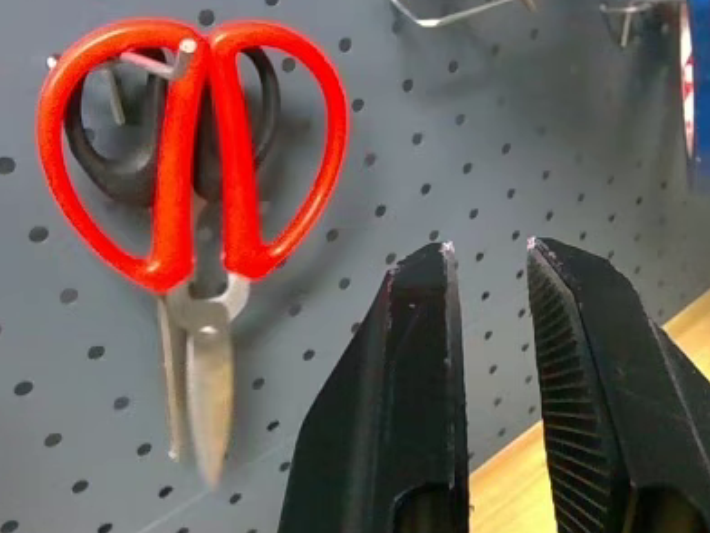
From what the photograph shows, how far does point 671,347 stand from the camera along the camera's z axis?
7.3cm

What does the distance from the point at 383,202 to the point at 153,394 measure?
116 millimetres

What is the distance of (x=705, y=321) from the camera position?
0.461 m

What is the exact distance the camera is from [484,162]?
322 millimetres

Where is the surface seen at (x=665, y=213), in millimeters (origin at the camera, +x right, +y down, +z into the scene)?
(189, -32, 418)

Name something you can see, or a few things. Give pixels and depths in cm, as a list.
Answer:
- bare metal hook (433, 22): 24.3 cm

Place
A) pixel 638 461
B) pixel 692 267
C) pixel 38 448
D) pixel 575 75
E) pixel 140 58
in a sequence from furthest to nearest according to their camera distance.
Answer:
pixel 692 267 > pixel 575 75 > pixel 38 448 > pixel 140 58 > pixel 638 461

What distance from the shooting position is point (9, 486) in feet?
0.874

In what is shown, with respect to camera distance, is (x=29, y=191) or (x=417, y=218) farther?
(x=417, y=218)

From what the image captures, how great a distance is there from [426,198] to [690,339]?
0.246 metres

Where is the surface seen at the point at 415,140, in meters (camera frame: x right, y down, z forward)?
(0.025, -0.053, 0.297)

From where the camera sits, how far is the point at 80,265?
0.796ft

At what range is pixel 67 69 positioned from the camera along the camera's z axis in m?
0.204

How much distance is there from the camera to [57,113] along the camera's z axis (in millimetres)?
205

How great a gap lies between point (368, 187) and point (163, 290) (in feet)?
0.309

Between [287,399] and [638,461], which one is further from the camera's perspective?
[287,399]

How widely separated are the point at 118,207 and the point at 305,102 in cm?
7.4

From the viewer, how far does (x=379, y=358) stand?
7.5 cm
